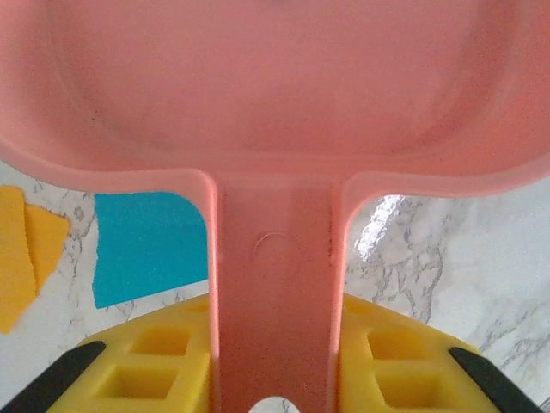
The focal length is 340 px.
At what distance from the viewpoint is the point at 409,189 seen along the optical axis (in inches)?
2.38

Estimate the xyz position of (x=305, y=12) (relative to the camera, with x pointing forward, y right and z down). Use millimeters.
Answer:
(103, 10, -60)

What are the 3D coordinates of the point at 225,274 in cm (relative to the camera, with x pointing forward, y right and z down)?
(6.2, -0.9, 1.3)

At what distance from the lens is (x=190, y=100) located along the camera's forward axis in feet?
0.362

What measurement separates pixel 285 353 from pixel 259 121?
0.073 meters

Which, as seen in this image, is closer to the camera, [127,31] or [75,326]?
[127,31]

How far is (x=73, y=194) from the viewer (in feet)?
0.414

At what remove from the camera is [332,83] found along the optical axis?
109 mm

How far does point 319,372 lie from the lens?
0.201 ft

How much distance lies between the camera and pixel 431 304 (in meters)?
0.145

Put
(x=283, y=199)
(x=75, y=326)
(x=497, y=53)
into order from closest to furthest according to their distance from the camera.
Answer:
(x=283, y=199), (x=497, y=53), (x=75, y=326)

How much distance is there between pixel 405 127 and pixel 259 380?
0.288 ft

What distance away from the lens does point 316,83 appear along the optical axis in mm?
109

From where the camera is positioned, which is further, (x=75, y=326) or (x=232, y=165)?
(x=75, y=326)

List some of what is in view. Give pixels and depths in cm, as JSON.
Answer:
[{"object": "teal scrap", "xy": [146, 245], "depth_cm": 13.2}]

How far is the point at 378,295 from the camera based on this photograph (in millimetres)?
143

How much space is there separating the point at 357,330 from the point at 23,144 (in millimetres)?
79

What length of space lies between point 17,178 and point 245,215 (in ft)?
0.361
